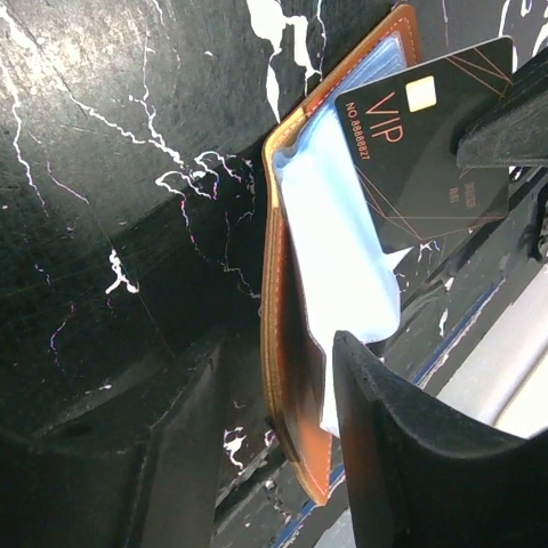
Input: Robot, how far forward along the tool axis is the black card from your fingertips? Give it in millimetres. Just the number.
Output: 63
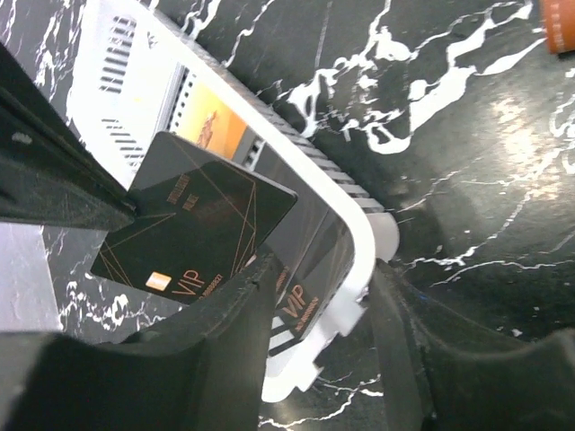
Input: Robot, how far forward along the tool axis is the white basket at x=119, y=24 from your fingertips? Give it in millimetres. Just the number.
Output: 193
